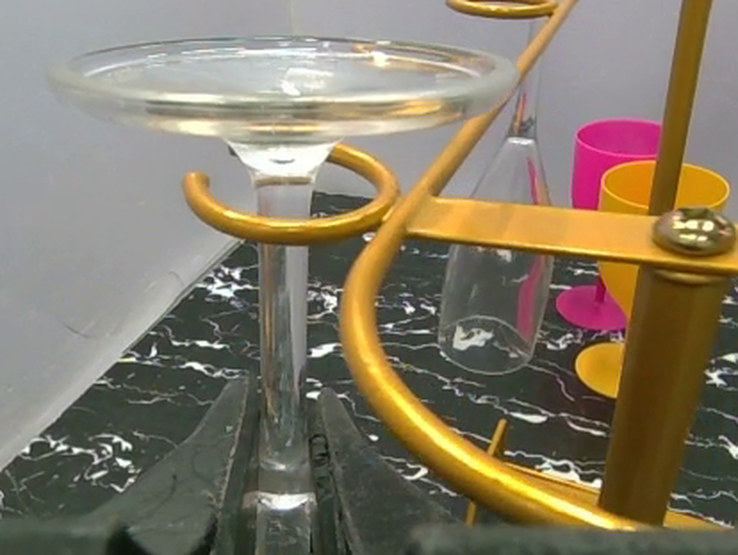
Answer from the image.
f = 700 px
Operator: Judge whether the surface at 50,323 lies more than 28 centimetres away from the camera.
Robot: yes
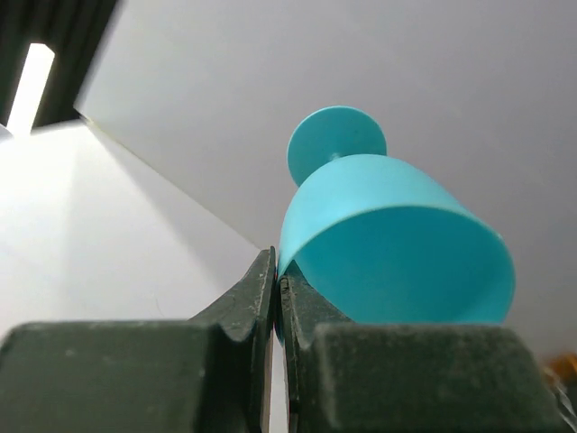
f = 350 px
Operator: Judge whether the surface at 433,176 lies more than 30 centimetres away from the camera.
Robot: yes
